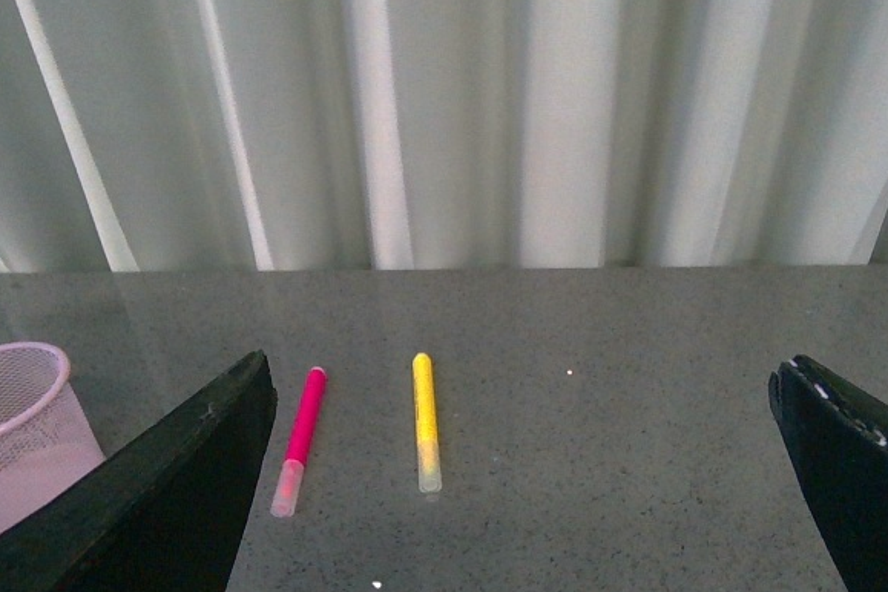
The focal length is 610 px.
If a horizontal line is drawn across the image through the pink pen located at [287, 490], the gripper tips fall above it.
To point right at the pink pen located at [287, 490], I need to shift 12.9cm left and 28.6cm down.
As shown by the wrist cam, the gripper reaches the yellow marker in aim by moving down.
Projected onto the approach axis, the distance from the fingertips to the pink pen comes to 19.5cm.
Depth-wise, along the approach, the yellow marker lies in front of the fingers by 23.6cm.
